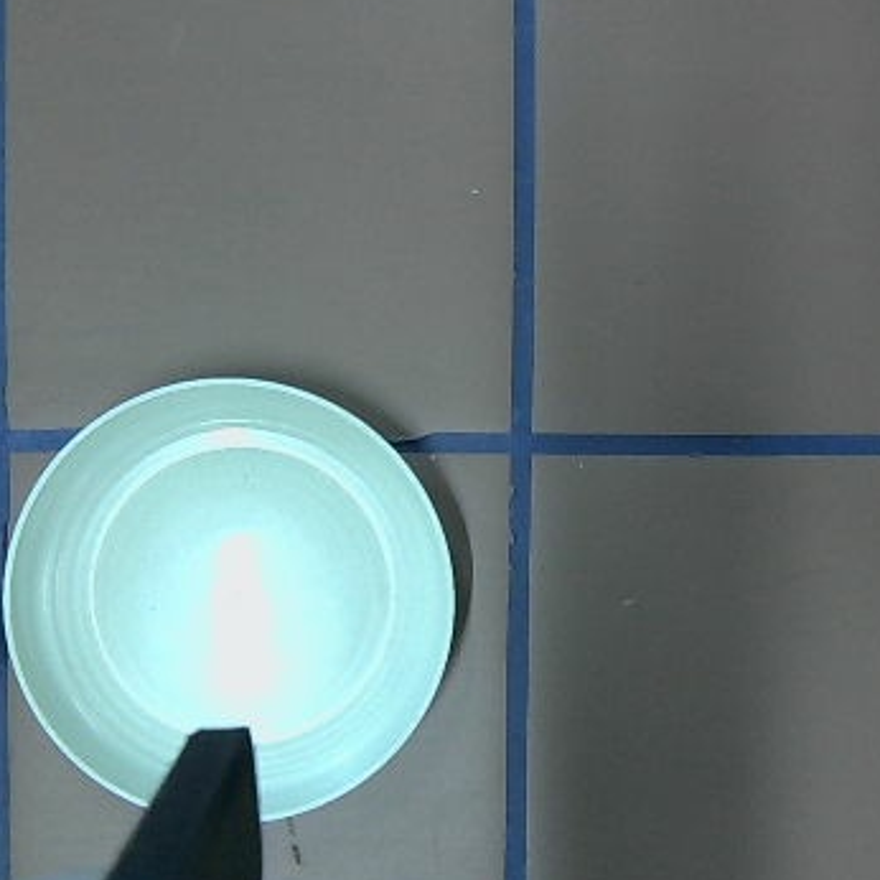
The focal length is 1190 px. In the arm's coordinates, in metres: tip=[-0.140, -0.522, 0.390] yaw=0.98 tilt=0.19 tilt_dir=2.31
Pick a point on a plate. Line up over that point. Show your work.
Plate: at (232, 555)
Spot straight below the gripper: (534, 534)
Error right in the picture ≈ -0.136 m
Error up in the picture ≈ -0.007 m
Picture right, in the arm's axes = (cos(yaw), sin(yaw)) = (cos(0.98), sin(0.98)) = (0.557, 0.830)
Picture up, in the arm's axes = (-sin(yaw), cos(yaw)) = (-0.830, 0.557)
Move = error right * picture right + error up * picture up = -0.136 * (0.557, 0.830) + (-0.007) * (-0.830, 0.557) = (-0.070, -0.117) m
Target = tip + move = (-0.140, -0.522) + (-0.070, -0.117) = (-0.210, -0.639) m
Distance to move = sqrt((-0.070)^2 + (-0.117)^2) = 0.136 m
Already lined up (within 0.02 m)? 0.136 >= 0.02, so no
